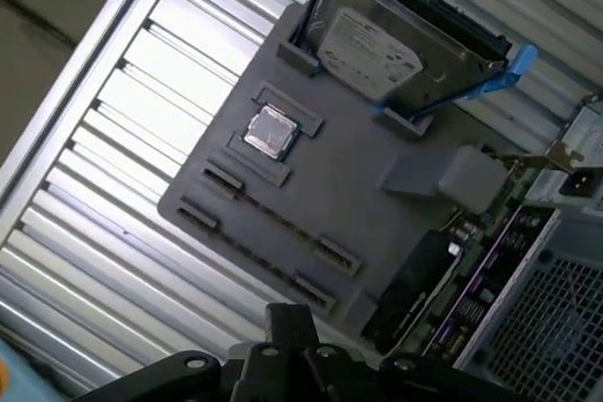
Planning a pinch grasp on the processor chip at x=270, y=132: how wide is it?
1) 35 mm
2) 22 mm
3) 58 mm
1

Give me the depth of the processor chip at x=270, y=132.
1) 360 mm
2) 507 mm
1

